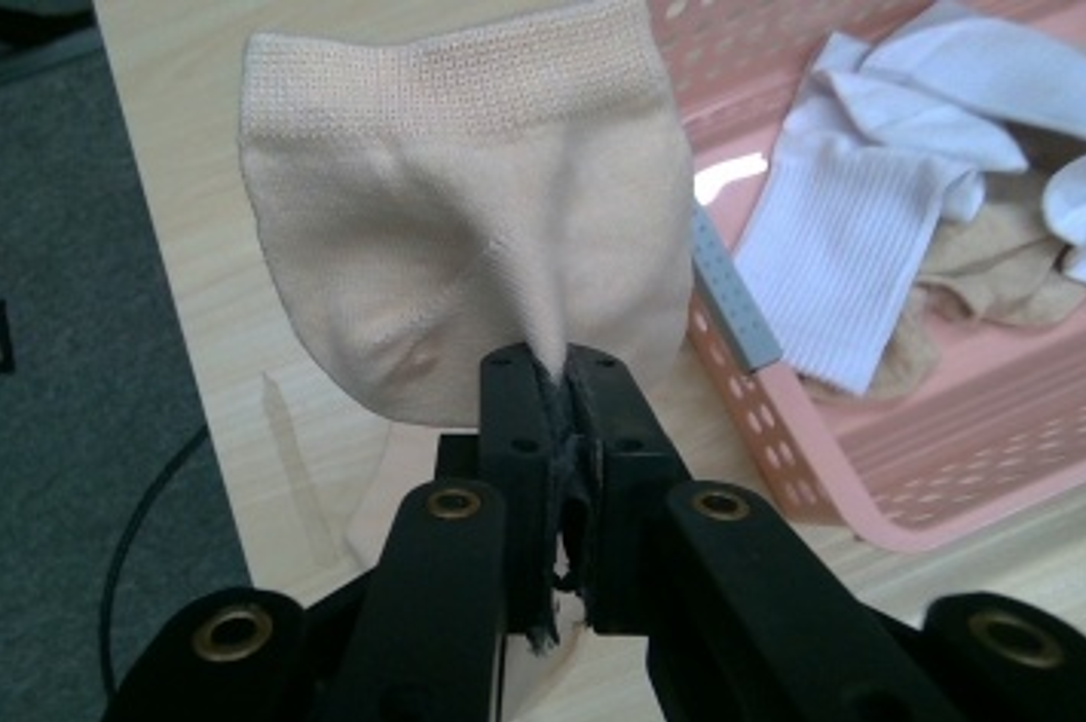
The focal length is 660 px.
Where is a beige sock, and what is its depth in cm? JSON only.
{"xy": [454, 230], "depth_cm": 11.4}
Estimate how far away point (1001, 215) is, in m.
0.266
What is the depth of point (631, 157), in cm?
12.6
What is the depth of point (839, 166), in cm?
28.0
